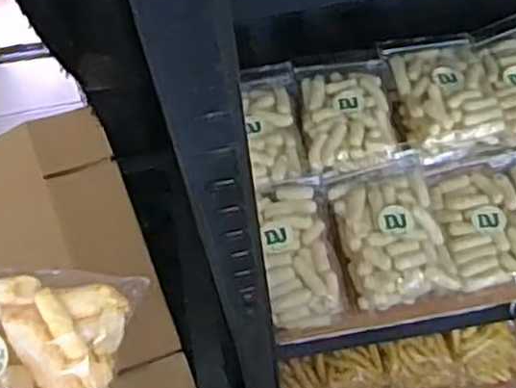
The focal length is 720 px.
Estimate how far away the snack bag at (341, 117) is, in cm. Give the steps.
Edge pixels: (334, 64), (355, 170)
True size ≈ 10.3 cm
Size in the image = √((355 − 334)² + (170 − 64)²) = 108 px
Distance = focal length × true size / size in the image = 720 × 10.3 / 108 = 68.7 cm
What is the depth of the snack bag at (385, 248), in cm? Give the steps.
Edge pixels: (372, 172), (411, 303)
True size ≈ 11.8 cm
Size in the image = √((411 − 372)² + (303 − 172)²) = 137 px
Distance = focal length × true size / size in the image = 720 × 11.8 / 137 = 62.0 cm
